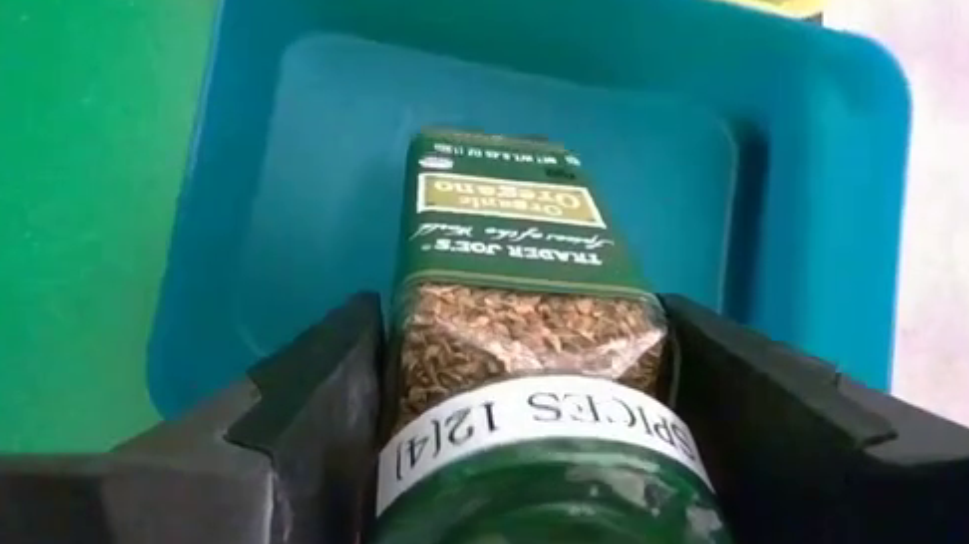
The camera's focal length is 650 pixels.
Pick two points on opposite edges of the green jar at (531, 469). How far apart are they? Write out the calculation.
Actual span ≈ 3.7 cm
Edges: (379, 469), (702, 469)
Apparent span = 702 - 379 = 323 px
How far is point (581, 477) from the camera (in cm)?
6.6
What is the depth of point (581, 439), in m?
0.068
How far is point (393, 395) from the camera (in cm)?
8.4
